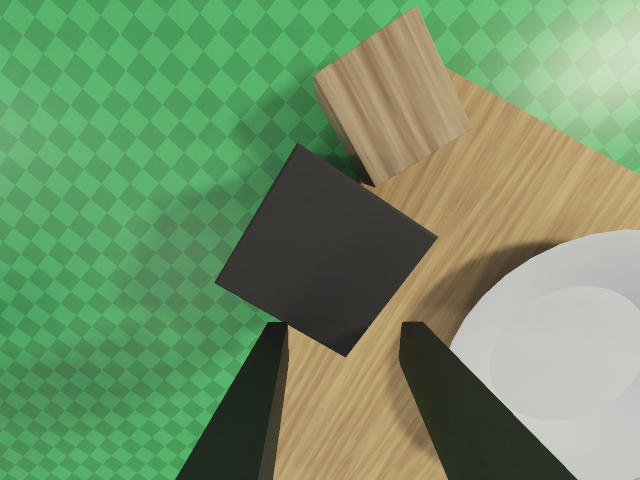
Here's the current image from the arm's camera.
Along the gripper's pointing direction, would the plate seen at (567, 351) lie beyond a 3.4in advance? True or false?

False.

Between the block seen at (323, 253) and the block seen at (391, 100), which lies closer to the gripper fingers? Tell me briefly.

Nearer: the block seen at (323, 253)

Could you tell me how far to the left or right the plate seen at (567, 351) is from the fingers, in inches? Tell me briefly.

Approximately 5.3in to the right.

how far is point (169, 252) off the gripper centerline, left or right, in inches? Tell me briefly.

Best guess: 3.5in to the left.

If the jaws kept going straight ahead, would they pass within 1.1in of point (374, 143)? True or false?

False.

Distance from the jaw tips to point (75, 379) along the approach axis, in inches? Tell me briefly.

Close to 2.5in.

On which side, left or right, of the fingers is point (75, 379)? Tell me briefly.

Left!

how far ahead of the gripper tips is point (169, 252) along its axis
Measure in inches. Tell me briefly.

Looks like 2.4in.

